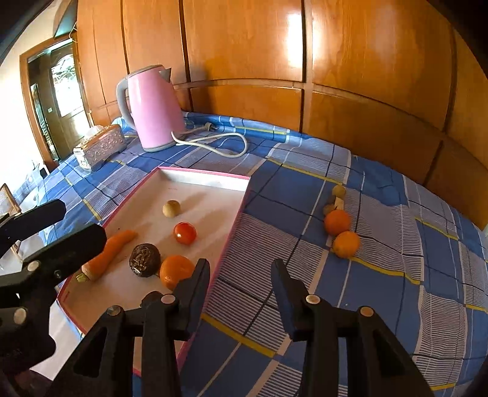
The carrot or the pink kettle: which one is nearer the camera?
carrot
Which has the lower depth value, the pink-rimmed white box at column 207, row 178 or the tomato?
tomato
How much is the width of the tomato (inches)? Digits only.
1.3
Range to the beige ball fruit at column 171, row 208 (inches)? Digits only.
10.4
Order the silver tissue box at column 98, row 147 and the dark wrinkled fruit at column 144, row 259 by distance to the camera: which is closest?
dark wrinkled fruit
